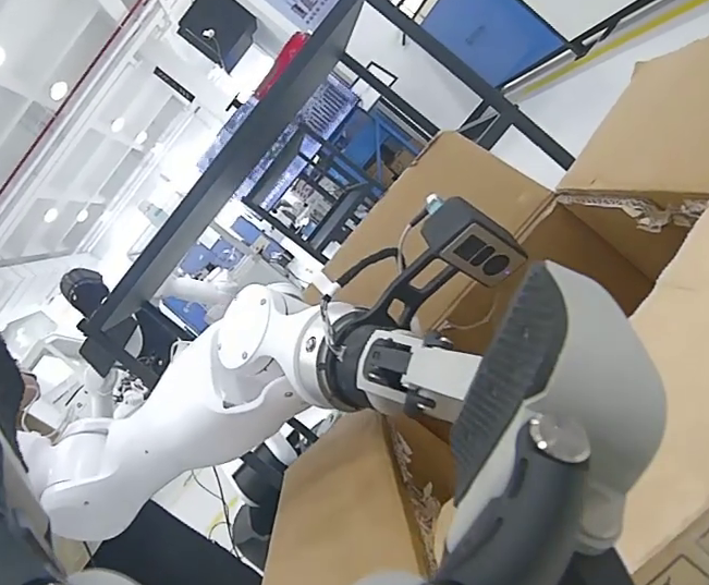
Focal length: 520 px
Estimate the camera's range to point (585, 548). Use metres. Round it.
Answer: Somewhere near 0.08 metres.
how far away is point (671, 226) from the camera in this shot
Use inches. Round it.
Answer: 13 inches from the camera.
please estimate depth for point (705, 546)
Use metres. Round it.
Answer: 0.19 metres, roughly.
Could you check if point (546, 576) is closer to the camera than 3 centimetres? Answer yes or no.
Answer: No.
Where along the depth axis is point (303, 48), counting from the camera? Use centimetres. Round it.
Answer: Point (303, 48) sits about 87 centimetres away.
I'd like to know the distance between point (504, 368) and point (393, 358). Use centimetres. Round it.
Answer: About 20 centimetres, straight-line.
